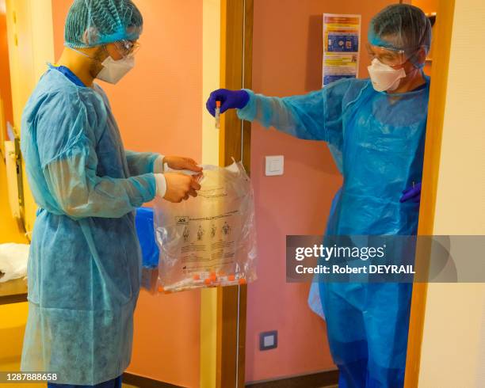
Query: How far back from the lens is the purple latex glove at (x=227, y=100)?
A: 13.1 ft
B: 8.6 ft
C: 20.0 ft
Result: B
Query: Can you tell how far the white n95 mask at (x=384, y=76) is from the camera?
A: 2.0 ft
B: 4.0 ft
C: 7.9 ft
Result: C
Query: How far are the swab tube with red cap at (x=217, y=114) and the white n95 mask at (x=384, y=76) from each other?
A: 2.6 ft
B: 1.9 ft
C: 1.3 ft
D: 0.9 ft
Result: B
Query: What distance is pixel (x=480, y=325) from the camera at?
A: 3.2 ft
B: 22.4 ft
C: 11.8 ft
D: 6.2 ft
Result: D
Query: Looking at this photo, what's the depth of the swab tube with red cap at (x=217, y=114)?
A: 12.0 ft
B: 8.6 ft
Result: B
